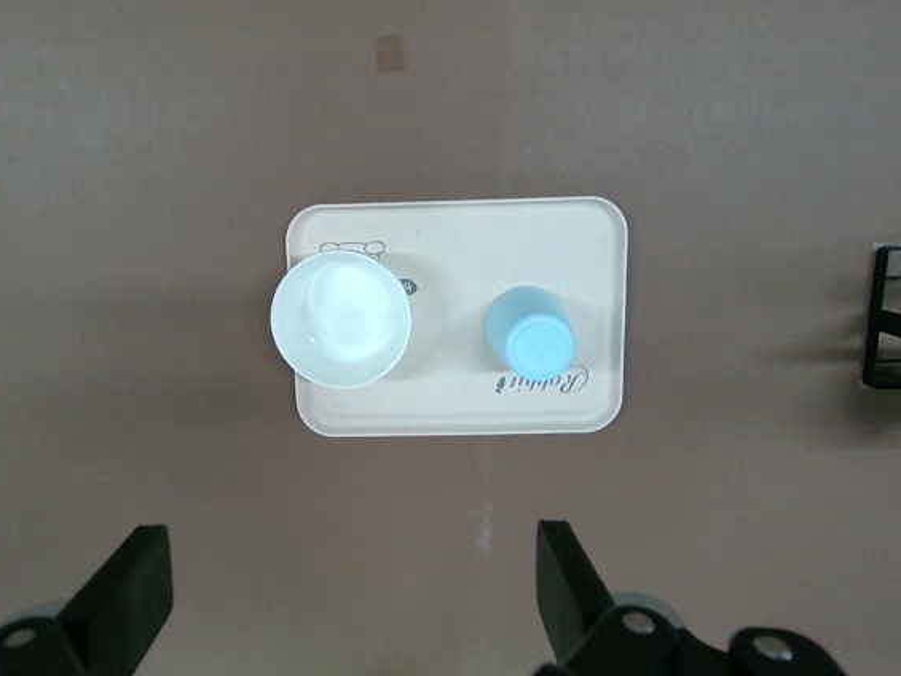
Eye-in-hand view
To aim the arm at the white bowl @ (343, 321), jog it 38 mm to the left and 8 mm up.
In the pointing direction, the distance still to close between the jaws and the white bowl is 403 mm.
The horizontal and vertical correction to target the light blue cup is 113 mm to the right and 5 mm up.
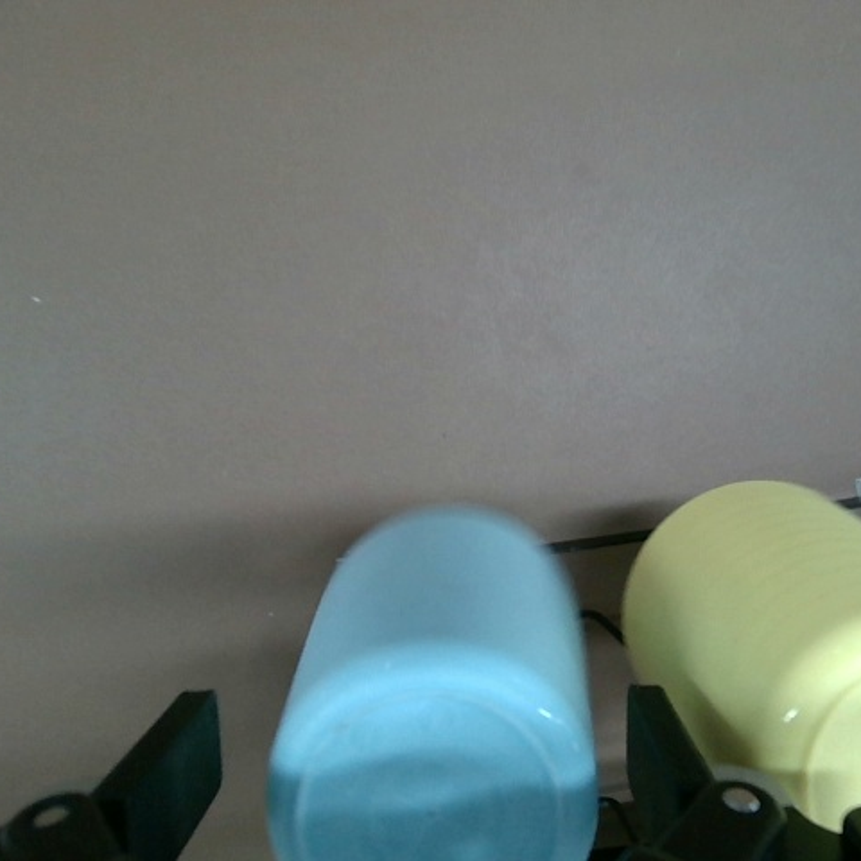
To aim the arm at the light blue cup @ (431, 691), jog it 3 mm to the right and 19 mm up.
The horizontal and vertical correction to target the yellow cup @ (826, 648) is 75 mm to the right and 27 mm up.
